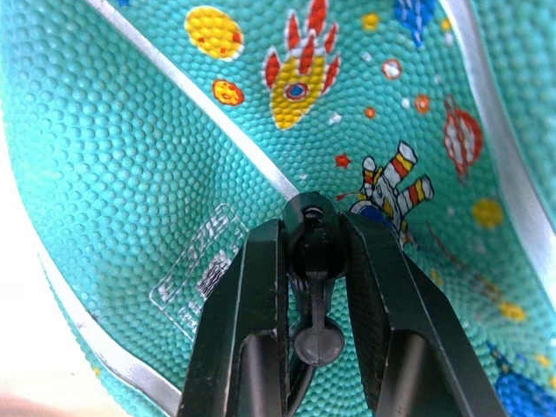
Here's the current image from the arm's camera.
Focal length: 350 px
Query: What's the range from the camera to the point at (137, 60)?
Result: approximately 7.2 cm
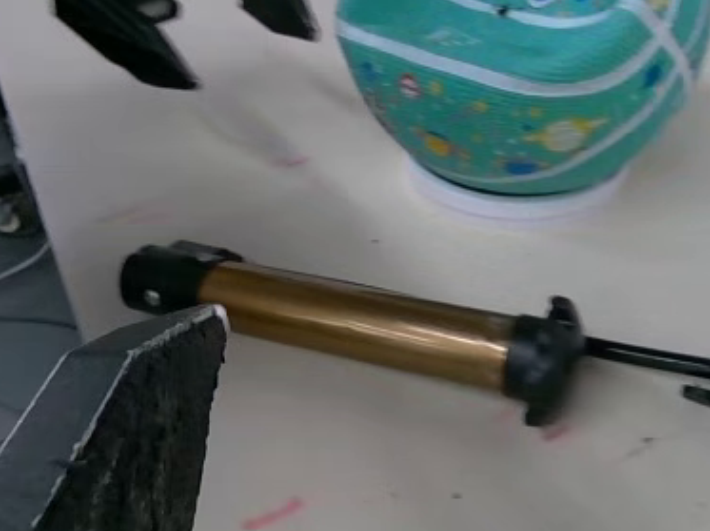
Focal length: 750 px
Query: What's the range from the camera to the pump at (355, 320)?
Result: approximately 27.5 cm
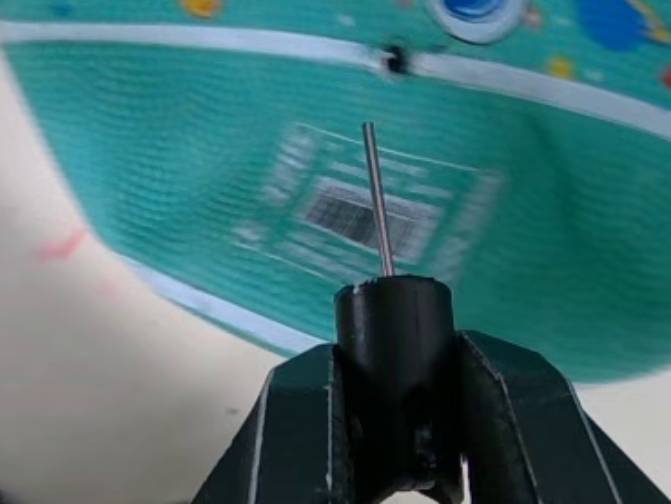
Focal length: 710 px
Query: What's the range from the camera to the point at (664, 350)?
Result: approximately 12.1 cm
